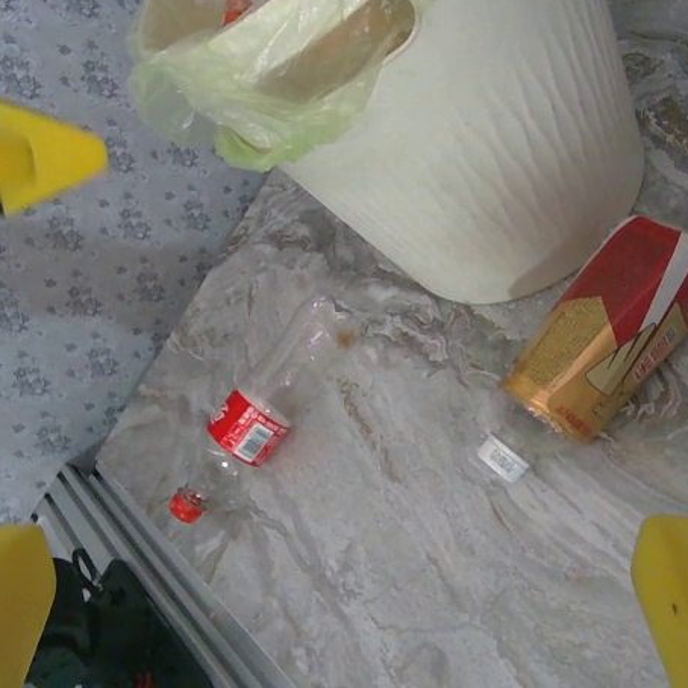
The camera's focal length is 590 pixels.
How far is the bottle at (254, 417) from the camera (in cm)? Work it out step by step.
Real size ≈ 24.2 cm
Edges: (176, 517), (343, 305)
Size in pixels = √((343 − 176)² + (517 − 305)²) = 270 px
Distance = focal length × real size ÷ size in pixels = 590 × 24.2 ÷ 270 = 52.9 cm
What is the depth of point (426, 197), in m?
0.35
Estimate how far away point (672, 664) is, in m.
0.09
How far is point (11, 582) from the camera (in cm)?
8.3
